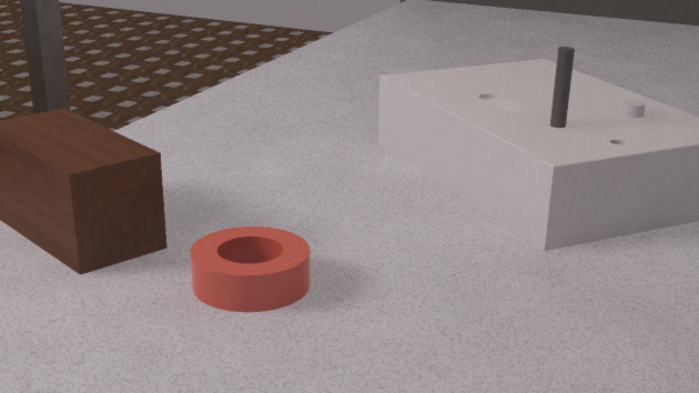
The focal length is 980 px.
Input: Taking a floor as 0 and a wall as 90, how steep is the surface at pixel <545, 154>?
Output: 2°
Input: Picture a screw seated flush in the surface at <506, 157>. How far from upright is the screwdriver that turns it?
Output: 90°
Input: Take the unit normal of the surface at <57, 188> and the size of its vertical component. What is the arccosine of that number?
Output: 90°
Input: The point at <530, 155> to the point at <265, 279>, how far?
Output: 6.5 inches
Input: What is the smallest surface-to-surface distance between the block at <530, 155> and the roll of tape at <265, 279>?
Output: 5.1 inches
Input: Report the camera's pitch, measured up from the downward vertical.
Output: 69°
